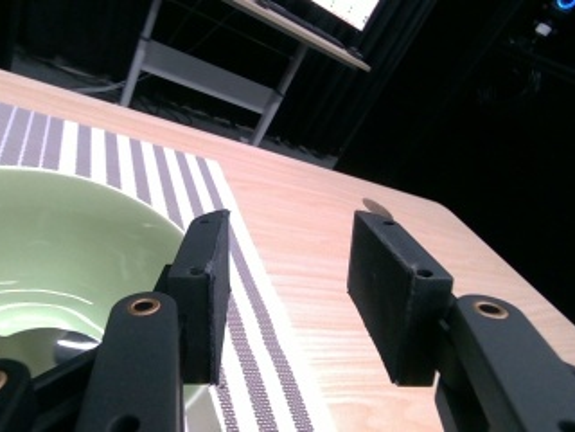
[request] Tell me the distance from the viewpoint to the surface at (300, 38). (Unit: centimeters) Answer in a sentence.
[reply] In camera coordinates, the surface at (300, 38) has a depth of 160.5 cm.
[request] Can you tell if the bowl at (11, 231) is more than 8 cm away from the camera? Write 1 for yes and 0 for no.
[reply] 1
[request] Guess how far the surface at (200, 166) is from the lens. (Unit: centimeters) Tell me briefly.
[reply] The surface at (200, 166) sits 38.9 cm from the camera.
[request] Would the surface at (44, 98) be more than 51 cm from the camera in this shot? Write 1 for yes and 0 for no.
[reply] 0
